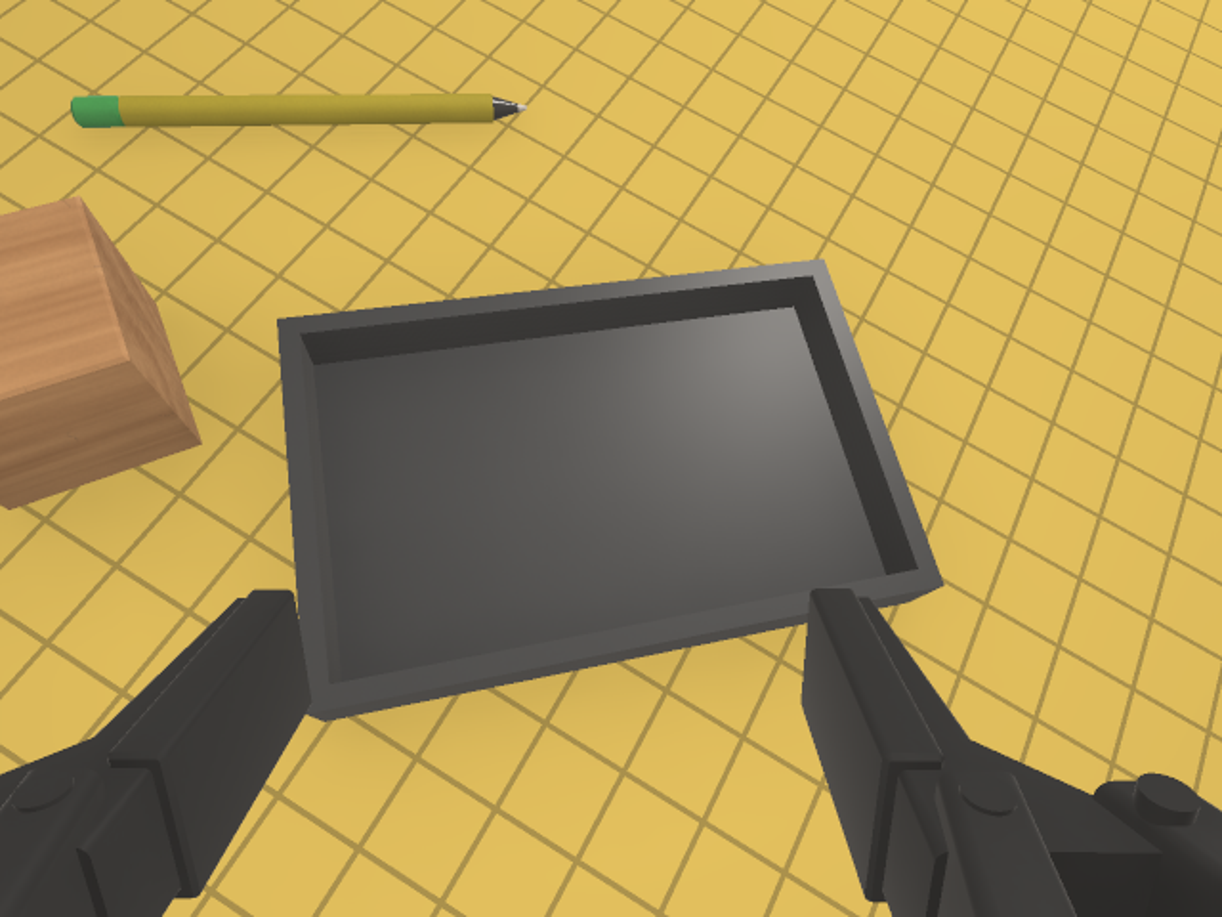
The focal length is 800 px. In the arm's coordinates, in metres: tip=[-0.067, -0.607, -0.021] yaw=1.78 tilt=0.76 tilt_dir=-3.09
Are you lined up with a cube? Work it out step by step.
Cube: pixel (79, 360)
Going straight down, the gripper lands at: (533, 705)
Offset right in the picture ≈ -0.091 m
Offset up in the picture ≈ 0.059 m
Picture right, in the arm's axes = (cos(yaw), sin(yaw)) = (cos(1.78), sin(1.78)) = (-0.208, 0.978)
Picture up, in the arm's axes = (-sin(yaw), cos(yaw)) = (-0.978, -0.208)
Move = offset right × picture right + offset up × picture up = -0.091 × (-0.208, 0.978) + 0.059 × (-0.978, -0.208) = (-0.039, -0.101) m
New position = tip + move = (-0.067, -0.607) + (-0.039, -0.101) = (-0.106, -0.708) m
Length of the move = √((-0.039)² + (-0.101)²) = 0.108 m
Lined up (within 0.02 m)? 0.108 ≥ 0.02, so no
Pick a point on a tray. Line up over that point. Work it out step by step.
Tray: pixel (581, 480)
Going straight down, the gripper lands at: (533, 705)
Offset right in the picture ≈ 0.009 m
Offset up in the picture ≈ 0.054 m
Picture right, in the arm's axes = (cos(yaw), sin(yaw)) = (cos(1.78), sin(1.78)) = (-0.208, 0.978)
Picture up, in the arm's axes = (-sin(yaw), cos(yaw)) = (-0.978, -0.208)
Move = offset right × picture right + offset up × picture up = 0.009 × (-0.208, 0.978) + 0.054 × (-0.978, -0.208) = (-0.055, -0.002) m
New position = tip + move = (-0.067, -0.607) + (-0.055, -0.002) = (-0.122, -0.609) m
Length of the move = √((-0.055)² + (-0.002)²) = 0.055 m
Lined up to begin with (within 0.02 m)? 0.055 ≥ 0.02, so no
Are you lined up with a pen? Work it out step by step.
Pen: pixel (289, 109)
Going straight down, the gripper lands at: (533, 705)
Offset right in the picture ≈ -0.075 m
Offset up in the picture ≈ 0.161 m
Picture right, in the arm's axes = (cos(yaw), sin(yaw)) = (cos(1.78), sin(1.78)) = (-0.208, 0.978)
Picture up, in the arm's axes = (-sin(yaw), cos(yaw)) = (-0.978, -0.208)
Move = offset right × picture right + offset up × picture up = -0.075 × (-0.208, 0.978) + 0.161 × (-0.978, -0.208) = (-0.142, -0.107) m
New position = tip + move = (-0.067, -0.607) + (-0.142, -0.107) = (-0.209, -0.714) m
Length of the move = √((-0.142)² + (-0.107)²) = 0.178 m
Lined up (within 0.02 m)? 0.178 ≥ 0.02, so no
